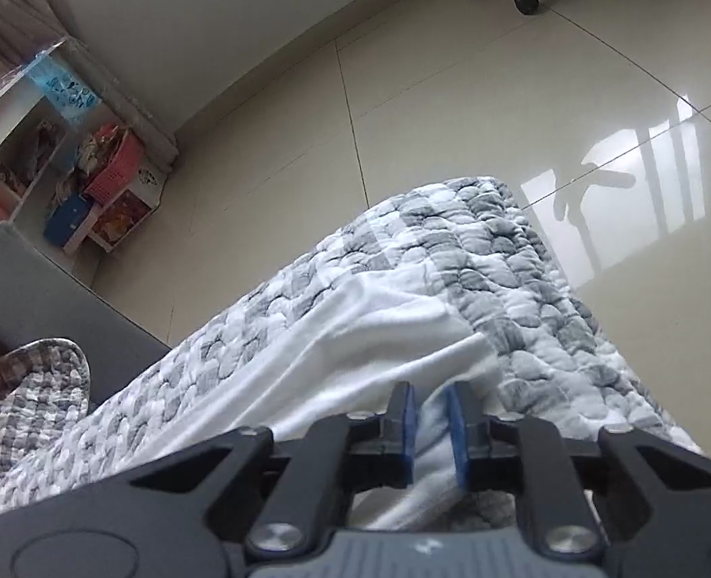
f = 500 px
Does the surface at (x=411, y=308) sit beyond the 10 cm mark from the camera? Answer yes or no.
Yes.
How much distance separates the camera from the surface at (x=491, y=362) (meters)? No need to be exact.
0.16 m.
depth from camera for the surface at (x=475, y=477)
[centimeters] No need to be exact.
9 cm.
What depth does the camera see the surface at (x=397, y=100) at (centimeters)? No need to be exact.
118 cm.
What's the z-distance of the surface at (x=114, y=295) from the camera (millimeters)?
1591 mm.
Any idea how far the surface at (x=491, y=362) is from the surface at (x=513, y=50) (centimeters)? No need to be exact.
108 cm.
